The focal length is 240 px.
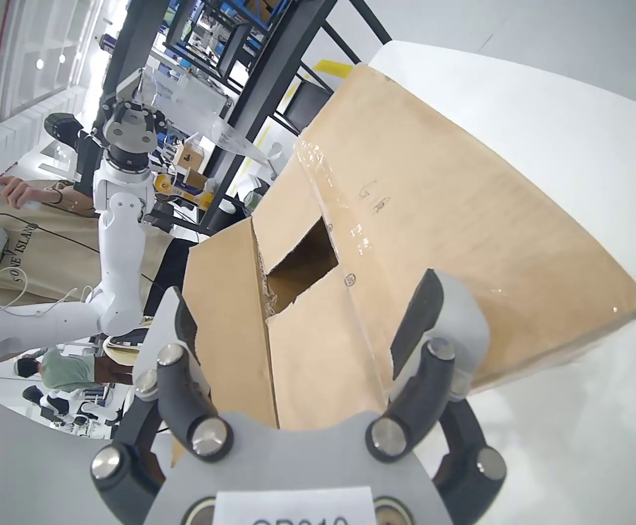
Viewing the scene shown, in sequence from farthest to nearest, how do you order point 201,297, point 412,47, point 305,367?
point 412,47 → point 201,297 → point 305,367

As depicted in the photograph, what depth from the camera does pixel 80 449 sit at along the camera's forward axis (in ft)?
1.353

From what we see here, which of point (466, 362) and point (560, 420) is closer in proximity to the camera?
point (466, 362)

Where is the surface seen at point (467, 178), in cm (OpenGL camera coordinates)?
(9.5, 5.6, -13.5)

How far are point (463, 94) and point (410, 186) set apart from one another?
0.903 feet

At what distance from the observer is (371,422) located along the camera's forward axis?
0.193 ft

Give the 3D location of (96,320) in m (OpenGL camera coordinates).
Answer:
(-0.467, -0.104, -0.527)

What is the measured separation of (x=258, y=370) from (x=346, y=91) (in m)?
0.315

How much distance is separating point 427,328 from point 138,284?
634mm

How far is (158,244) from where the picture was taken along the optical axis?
35.14 inches

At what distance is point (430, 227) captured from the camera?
0.476ft

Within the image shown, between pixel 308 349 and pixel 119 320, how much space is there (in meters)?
0.546

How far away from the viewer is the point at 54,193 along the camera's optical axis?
0.753 m

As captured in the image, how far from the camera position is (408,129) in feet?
0.589

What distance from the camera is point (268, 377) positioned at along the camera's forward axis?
22.7cm

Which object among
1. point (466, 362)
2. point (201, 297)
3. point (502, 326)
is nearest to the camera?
point (466, 362)

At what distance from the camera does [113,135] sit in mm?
366

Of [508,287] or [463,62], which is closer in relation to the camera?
[508,287]

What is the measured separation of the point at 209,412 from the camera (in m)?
0.067

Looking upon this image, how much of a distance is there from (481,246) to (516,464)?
21.1 centimetres

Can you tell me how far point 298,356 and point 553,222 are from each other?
0.626 feet

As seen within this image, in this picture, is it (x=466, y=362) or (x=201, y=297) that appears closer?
(x=466, y=362)

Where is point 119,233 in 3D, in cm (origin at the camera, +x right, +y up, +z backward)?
(-37.6, 7.9, -47.3)
